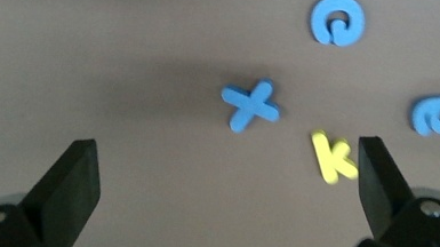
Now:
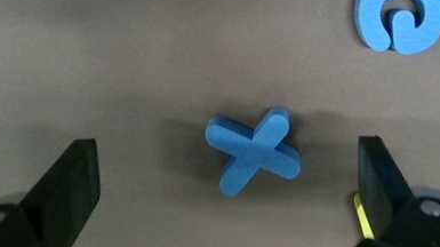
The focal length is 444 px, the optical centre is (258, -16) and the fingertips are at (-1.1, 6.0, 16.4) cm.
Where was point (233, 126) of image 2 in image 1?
[237, 89]
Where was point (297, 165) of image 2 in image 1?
[276, 112]
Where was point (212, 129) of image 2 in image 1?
[224, 91]
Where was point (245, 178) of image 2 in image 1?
[245, 121]
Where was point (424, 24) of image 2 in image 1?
[351, 28]
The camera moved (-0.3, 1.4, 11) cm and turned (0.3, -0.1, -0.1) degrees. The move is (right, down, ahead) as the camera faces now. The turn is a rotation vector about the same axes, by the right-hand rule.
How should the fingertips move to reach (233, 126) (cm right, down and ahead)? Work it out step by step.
Same point in image 1: (237, 89)
Lens distortion: small
Without the rotation = (237, 89) rotated by (-0.3, 0.1, 0.1) degrees = (238, 91)
Parallax in y = 91 - 126 = -35 px
Pixels from centre = 91 - (-16) = 107 px
Depth = (focal length * move down - pixels from centre * move ahead) / parallax = (444 * 1.4 - 107 * 11) / (-35) = (621.6 - 1177) / (-35) = -555.4 / (-35) = 15.9 cm
Right of the camera = (x - centre x) * depth / focal length = (233 - 258) * 15.9 / 444 = -0.9 cm
Down from the camera = (y - centre y) * depth / focal length = (126 - (-16)) * 15.9 / 444 = 5.1 cm
Offset = (right, down, depth) - fingertips = (-0.9, 5.1, 15.9) - (-1.1, 6.0, 16.4) = (0.2, -0.9, -0.5) cm
Between the fingers? yes
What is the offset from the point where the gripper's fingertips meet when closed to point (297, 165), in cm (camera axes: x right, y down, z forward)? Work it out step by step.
Same point in image 1: (276, 112)
Lens distortion: small
Without the rotation = (276, 112) rotated by (-0.3, 0.1, 0.1) degrees = (277, 115)
Parallax in y = 115 - 165 = -50 px
Pixels from centre = 115 - (-16) = 131 px
Depth = (focal length * move down - pixels from centre * move ahead) / parallax = (444 * 1.4 - 131 * 11) / (-50) = (621.6 - 1441) / (-50) = -819.4 / (-50) = 16.4 cm
Right of the camera = (x - centre x) * depth / focal length = (297 - 258) * 16.4 / 444 = 1.4 cm
Down from the camera = (y - centre y) * depth / focal length = (165 - (-16)) * 16.4 / 444 = 6.7 cm
Offset = (right, down, depth) - fingertips = (1.4, 6.7, 16.4) - (-1.1, 6.0, 16.4) = (2.5, 0.7, 0.0) cm
Between the fingers? maybe
